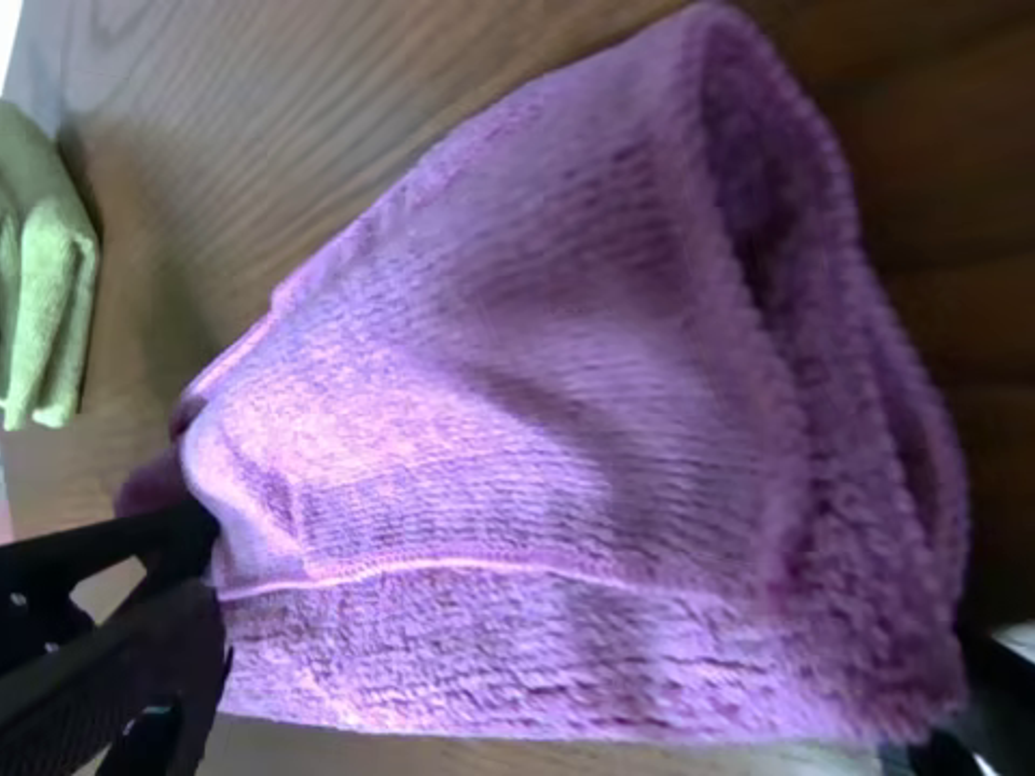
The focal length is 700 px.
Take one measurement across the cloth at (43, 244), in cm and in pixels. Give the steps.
Physical size ≈ 17.9 cm
Edge pixels: (33, 120), (58, 425)
Size in the image = √((58 - 33)² + (425 - 120)²) = 306 px
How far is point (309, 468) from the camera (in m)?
0.166
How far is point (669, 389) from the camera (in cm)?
8.9
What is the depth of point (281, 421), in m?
0.165
